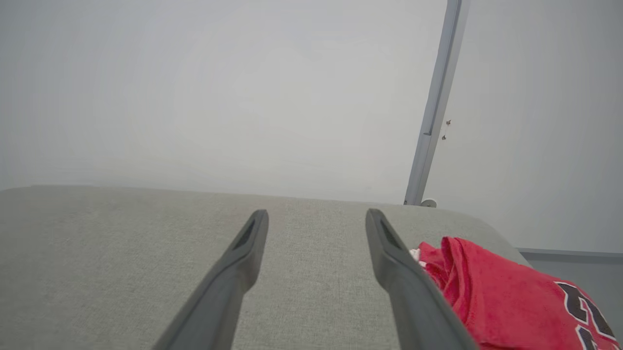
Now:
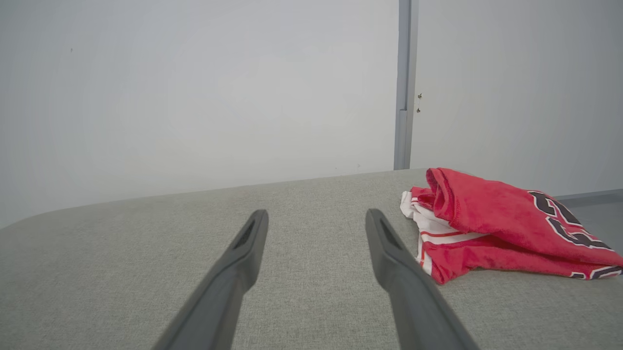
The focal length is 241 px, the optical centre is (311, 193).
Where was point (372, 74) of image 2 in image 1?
[398, 93]
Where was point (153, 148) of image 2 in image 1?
[152, 136]
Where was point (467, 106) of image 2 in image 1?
[500, 141]
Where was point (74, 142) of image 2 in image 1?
[74, 119]
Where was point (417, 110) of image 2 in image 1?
[443, 137]
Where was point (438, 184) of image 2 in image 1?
[455, 263]
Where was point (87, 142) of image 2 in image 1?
[87, 121]
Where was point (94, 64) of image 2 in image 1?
[101, 41]
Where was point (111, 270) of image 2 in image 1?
[63, 290]
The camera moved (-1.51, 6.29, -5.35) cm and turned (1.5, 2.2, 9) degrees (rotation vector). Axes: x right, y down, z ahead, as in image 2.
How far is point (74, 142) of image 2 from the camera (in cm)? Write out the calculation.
In image 1: (74, 119)
Lens distortion: too large to triangulate
Depth: about 64.4 cm
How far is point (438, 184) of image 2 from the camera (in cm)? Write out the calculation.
In image 1: (455, 263)
Lens distortion: small
Without the rotation = (455, 263) rotated by (-1.5, -2.2, -9) degrees = (453, 246)
Shift in y = 246 - 184 = 62 px
Pixels from centre = 246 - 193 = 53 px
Depth = (focal length * move down - pixels from centre * move ahead) / shift = (241 * 6.29 - 53 * (-5.35)) / 62 = (1515.89 - (-283.55)) / 62 = 1799.44 / 62 = 29.0 cm
